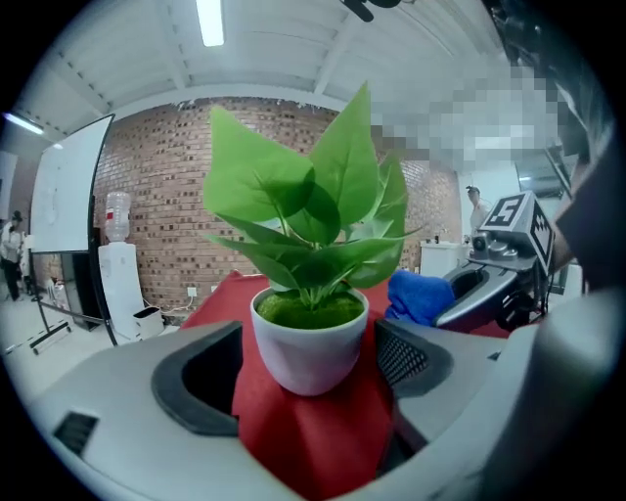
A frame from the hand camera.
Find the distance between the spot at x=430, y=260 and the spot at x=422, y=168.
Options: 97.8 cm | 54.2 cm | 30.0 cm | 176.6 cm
176.6 cm
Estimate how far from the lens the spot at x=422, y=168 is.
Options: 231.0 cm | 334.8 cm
231.0 cm
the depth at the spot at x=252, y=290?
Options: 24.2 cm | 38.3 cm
38.3 cm
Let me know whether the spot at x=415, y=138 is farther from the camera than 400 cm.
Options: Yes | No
No
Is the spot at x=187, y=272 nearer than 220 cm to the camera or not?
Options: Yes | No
Yes
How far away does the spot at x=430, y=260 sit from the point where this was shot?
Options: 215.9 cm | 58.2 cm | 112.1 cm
215.9 cm
